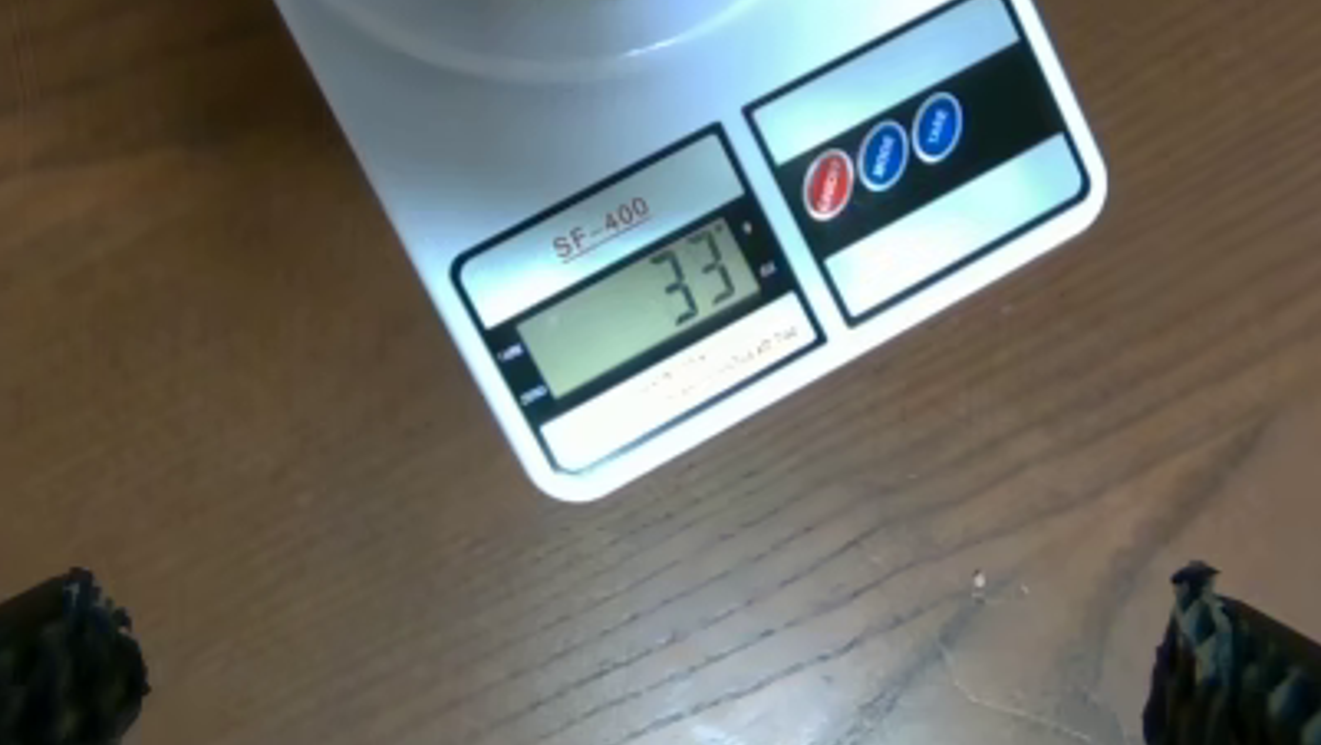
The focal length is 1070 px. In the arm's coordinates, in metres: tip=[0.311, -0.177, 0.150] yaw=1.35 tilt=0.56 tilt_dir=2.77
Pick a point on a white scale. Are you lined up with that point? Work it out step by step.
White scale: at (676, 311)
Where the gripper would land: (584, 490)
Offset right in the image ≈ 0.020 m
Offset up in the image ≈ 0.039 m
Image right, in the arm's axes = (cos(yaw), sin(yaw)) = (cos(1.35), sin(1.35)) = (0.219, 0.976)
Image up, in the arm's axes = (-sin(yaw), cos(yaw)) = (-0.976, 0.219)
Move = offset right × image right + offset up × image up = 0.020 × (0.219, 0.976) + 0.039 × (-0.976, 0.219) = (-0.034, 0.028) m
Target = tip + move = (0.311, -0.177) + (-0.034, 0.028) = (0.277, -0.149) m
Length of the move = √((-0.034)² + 0.028²) = 0.044 m
Lined up (within 0.02 m)? 0.044 ≥ 0.02, so no
